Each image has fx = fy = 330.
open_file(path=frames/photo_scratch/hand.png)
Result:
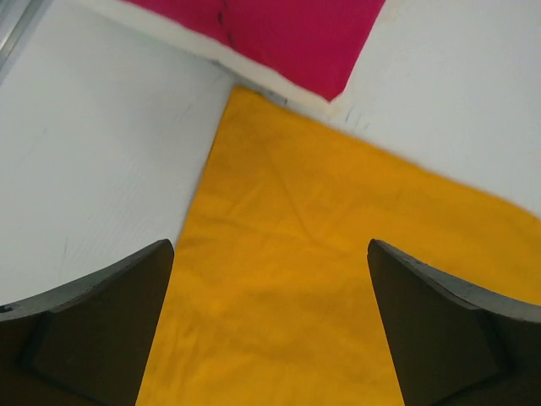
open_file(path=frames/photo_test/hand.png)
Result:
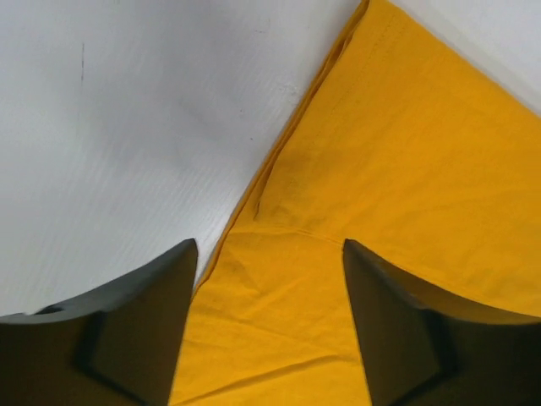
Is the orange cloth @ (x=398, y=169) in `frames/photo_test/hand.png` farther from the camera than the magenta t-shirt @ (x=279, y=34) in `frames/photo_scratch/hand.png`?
no
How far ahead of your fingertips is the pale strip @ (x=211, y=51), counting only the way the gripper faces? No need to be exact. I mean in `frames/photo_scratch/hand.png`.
around 6 inches
